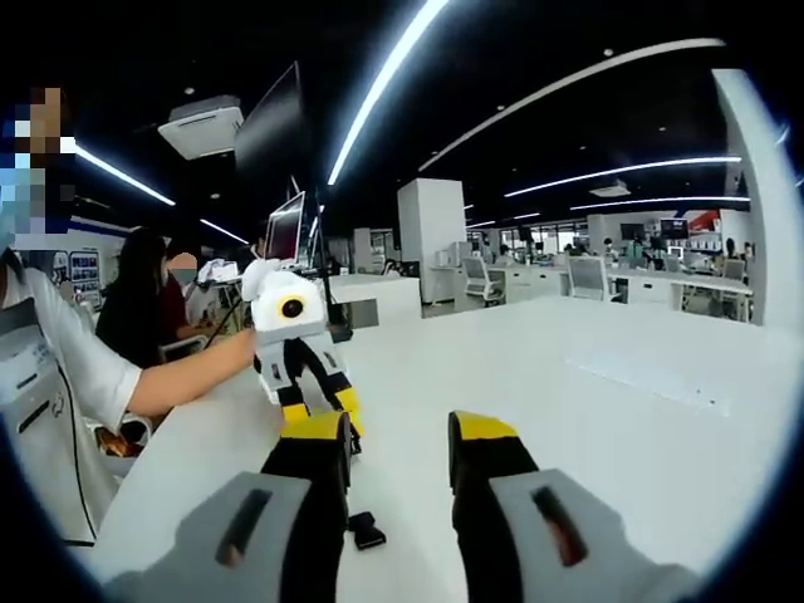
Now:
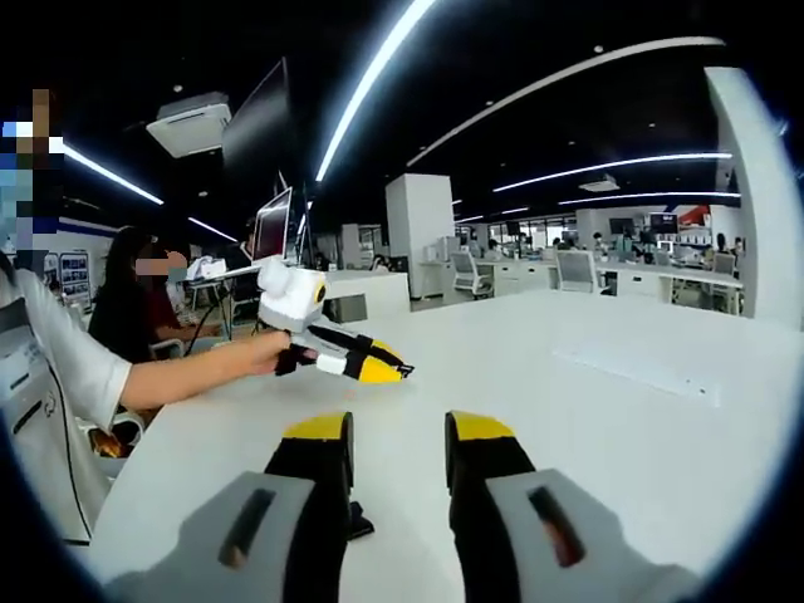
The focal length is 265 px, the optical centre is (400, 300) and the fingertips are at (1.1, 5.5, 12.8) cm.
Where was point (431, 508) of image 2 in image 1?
[436, 513]
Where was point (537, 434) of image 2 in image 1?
[547, 440]
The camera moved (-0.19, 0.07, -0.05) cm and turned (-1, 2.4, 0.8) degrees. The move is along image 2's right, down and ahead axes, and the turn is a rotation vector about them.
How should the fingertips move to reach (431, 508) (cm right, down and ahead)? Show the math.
In image 1: (436, 513)
Lens distortion: too large to triangulate
Estimated depth: about 13.7 cm
Right of the camera: about 2.1 cm
Down from the camera: about 14.0 cm
Offset = (right, down, depth) - fingertips = (2.1, 14.0, 13.7) - (1.1, 5.5, 12.8) = (1.0, 8.5, 0.9) cm
Would closing now pinch that exact spot? no
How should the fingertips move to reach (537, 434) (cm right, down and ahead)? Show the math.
In image 1: (547, 440)
Lens distortion: too large to triangulate
Estimated depth: about 19.6 cm
Right of the camera: about 12.4 cm
Down from the camera: about 12.2 cm
Offset = (right, down, depth) - fingertips = (12.4, 12.2, 19.6) - (1.1, 5.5, 12.8) = (11.3, 6.7, 6.8) cm
Would closing now pinch that exact spot? no
